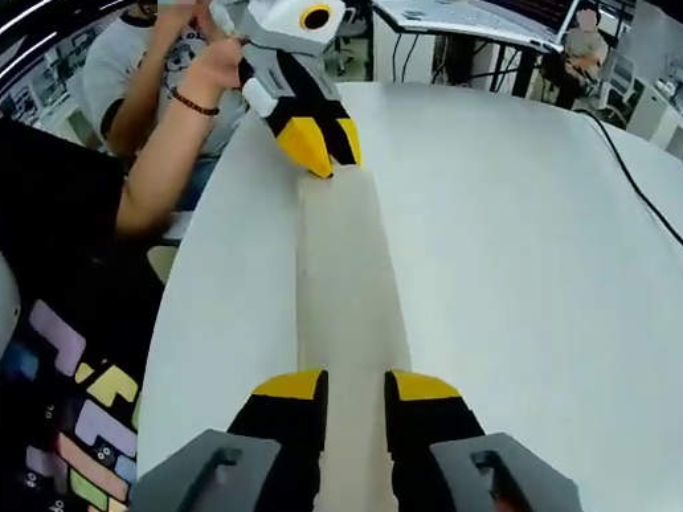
The surface at 538,85 — depth? (in centimetres) -> 137.7 cm
Depth ordering question: the surface at 351,37 in front of the surface at 221,307 relative to the camera? -> no
Is the surface at 180,412 or the surface at 238,138 the nearer one? -> the surface at 180,412
Camera-to-surface at 172,429 range? (in centimetres) -> 13.7 cm
Could you estimate how far the surface at 269,373 is from the camera? (in centimetres) -> 15.9 cm
Can you estimate how far the surface at 172,429 is from the surface at 269,373? (in centimetres) -> 8.7 cm
